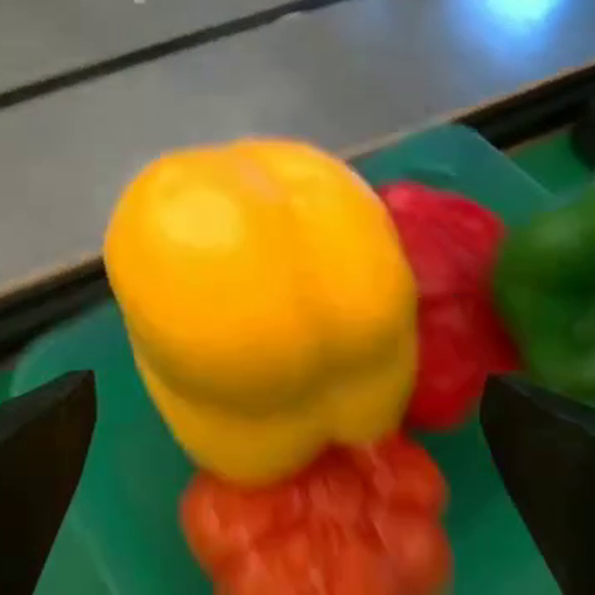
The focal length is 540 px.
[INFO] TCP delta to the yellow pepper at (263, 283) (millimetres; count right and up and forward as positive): (-7, 28, -11)
